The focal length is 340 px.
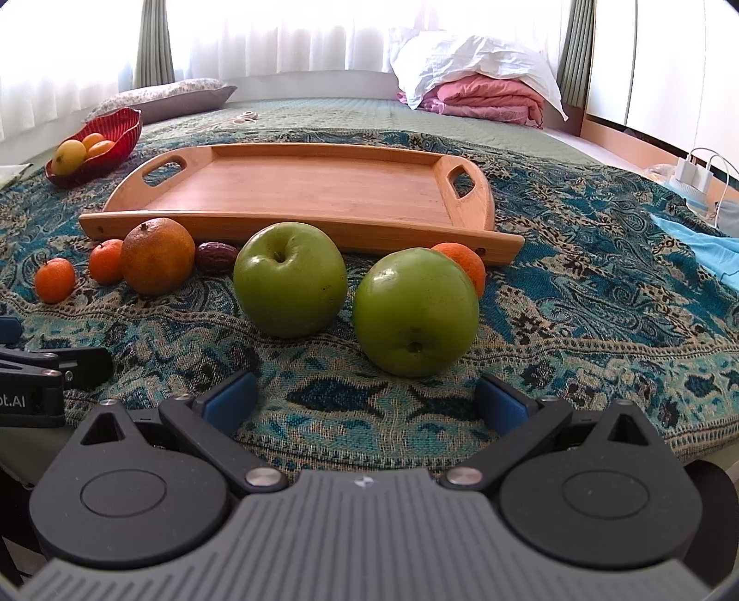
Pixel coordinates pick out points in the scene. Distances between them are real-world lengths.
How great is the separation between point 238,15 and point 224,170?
5.322 ft

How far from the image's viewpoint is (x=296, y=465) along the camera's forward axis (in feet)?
0.367

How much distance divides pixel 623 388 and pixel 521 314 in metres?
0.078

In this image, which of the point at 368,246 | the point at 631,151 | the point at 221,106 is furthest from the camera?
the point at 221,106

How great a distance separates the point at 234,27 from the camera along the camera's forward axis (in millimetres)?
1285

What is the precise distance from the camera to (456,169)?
1.198 feet

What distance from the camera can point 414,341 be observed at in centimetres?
14.0

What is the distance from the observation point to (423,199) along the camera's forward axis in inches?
12.66

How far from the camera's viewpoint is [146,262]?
0.566 feet

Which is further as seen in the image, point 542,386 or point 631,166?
point 631,166

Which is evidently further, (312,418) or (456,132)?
(456,132)

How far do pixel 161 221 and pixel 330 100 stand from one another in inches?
58.47

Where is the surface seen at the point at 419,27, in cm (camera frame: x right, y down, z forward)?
(26.1, -131.9, 130.7)

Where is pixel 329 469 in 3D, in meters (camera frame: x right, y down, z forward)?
(-0.013, 0.062, 0.111)

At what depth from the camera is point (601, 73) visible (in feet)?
3.552

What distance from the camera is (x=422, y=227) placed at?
8.97 inches

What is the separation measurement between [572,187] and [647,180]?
33.9 cm

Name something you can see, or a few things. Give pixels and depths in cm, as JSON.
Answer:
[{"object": "red bowl", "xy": [115, 127], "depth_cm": 51.0}, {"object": "pink blanket", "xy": [490, 99], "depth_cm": 118.1}, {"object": "empty wooden tray", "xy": [313, 185], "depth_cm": 33.8}]
